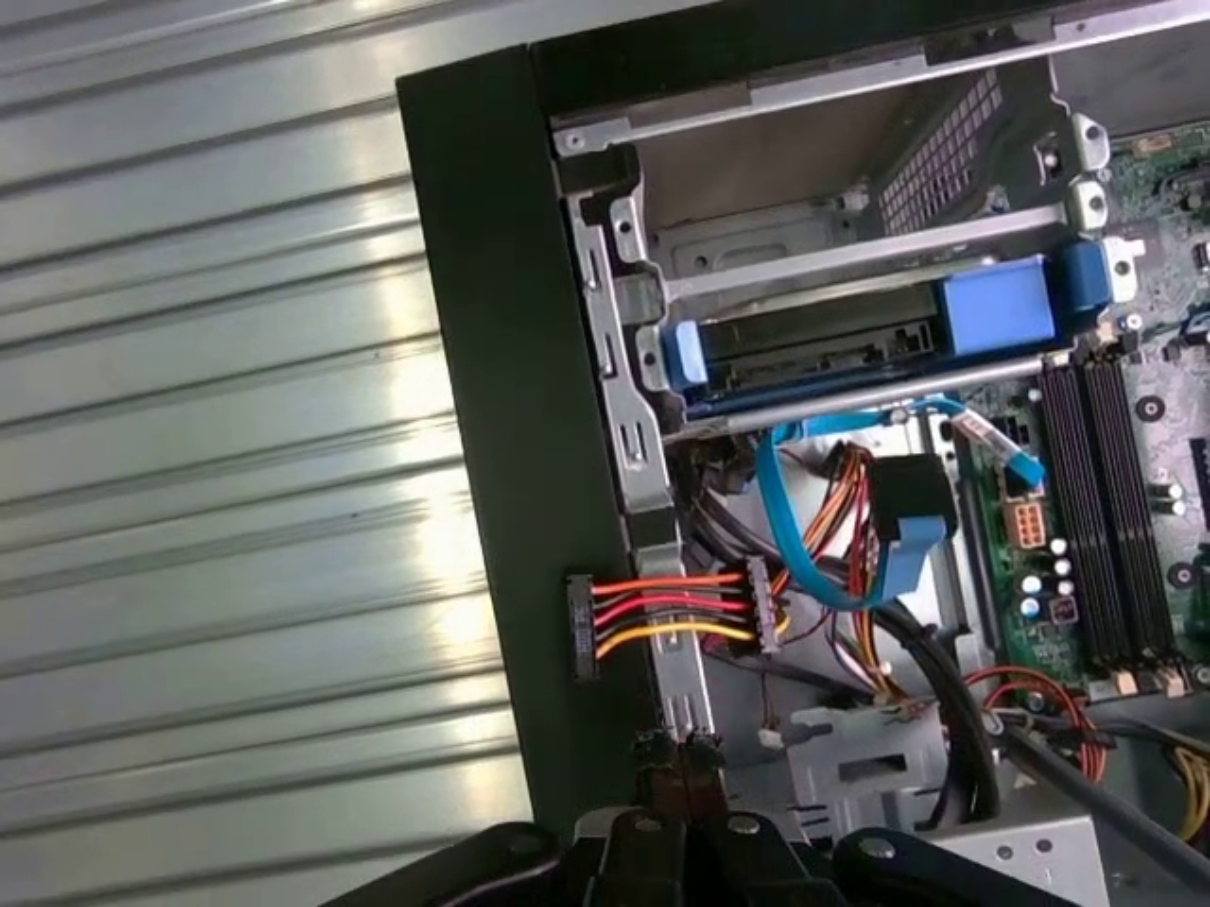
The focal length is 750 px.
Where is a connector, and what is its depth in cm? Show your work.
Location: (1023, 514)
Edge pixels: (1021, 502), (1029, 549)
Size in pixels = √((1029 − 1021)² + (549 − 502)²) = 48 px
True size ≈ 2.0 cm
Depth = focal length × true size ÷ size in pixels = 750 × 2.0 ÷ 48 = 31.2 cm
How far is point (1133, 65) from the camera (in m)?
0.265
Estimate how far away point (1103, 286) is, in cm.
18.7
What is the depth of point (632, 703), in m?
0.183
